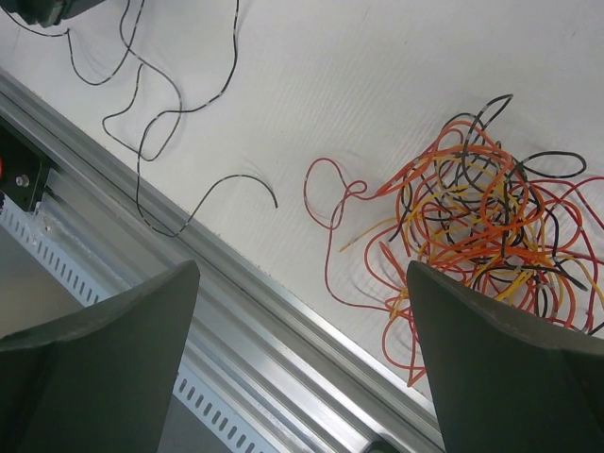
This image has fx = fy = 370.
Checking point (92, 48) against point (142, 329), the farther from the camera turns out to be point (92, 48).
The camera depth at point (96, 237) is 38 cm.
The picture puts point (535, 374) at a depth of 7 cm.
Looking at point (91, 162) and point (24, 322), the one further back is point (24, 322).
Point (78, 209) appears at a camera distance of 38 cm.
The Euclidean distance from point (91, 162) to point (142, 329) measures 33 cm.
